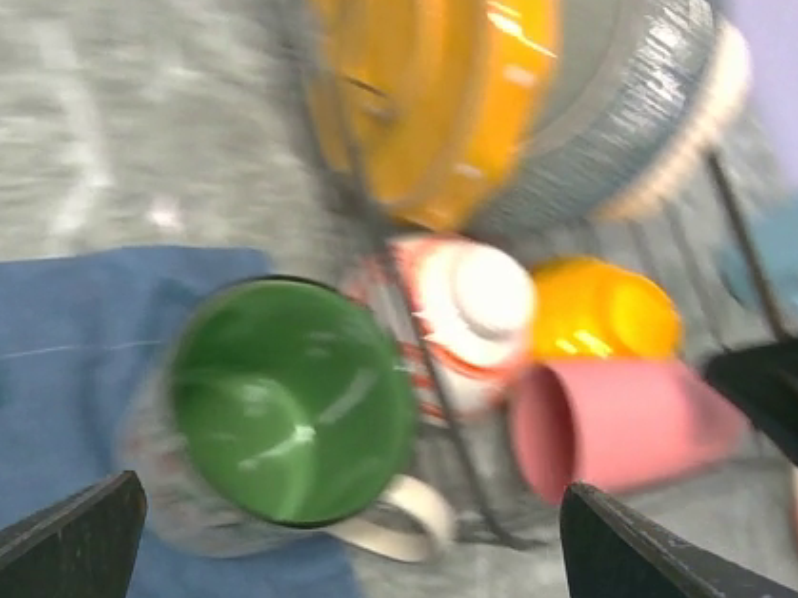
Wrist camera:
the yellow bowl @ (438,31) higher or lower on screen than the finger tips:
Higher
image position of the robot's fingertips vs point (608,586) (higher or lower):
Higher
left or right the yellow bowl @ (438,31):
Right
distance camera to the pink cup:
14.6 inches
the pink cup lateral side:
Right
